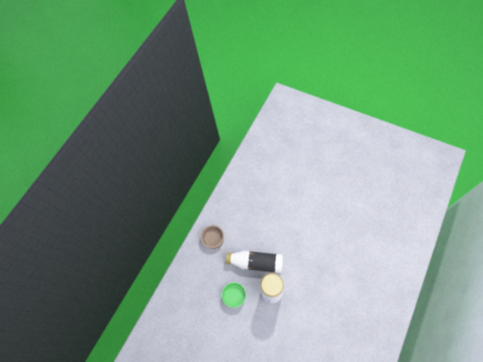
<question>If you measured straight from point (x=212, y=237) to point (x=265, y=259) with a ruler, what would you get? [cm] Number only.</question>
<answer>16.6</answer>
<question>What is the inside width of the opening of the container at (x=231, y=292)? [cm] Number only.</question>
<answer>5.7</answer>
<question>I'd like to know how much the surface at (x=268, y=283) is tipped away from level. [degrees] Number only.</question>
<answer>0</answer>
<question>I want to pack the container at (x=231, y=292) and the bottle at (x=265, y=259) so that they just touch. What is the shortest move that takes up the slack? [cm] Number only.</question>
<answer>3.8</answer>
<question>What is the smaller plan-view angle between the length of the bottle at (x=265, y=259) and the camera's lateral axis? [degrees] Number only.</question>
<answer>7</answer>
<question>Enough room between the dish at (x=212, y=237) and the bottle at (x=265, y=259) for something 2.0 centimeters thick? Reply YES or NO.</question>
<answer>YES</answer>
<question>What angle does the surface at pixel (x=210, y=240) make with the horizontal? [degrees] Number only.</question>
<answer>1</answer>
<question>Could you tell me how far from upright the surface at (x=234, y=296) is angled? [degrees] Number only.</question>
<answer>90</answer>
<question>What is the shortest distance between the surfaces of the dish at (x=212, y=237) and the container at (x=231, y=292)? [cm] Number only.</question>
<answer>10.1</answer>
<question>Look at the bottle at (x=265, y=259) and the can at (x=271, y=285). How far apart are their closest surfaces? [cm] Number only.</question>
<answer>2.0</answer>
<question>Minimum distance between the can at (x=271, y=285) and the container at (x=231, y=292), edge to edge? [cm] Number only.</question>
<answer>3.9</answer>
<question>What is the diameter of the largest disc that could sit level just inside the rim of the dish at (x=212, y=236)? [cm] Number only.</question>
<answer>5.5</answer>
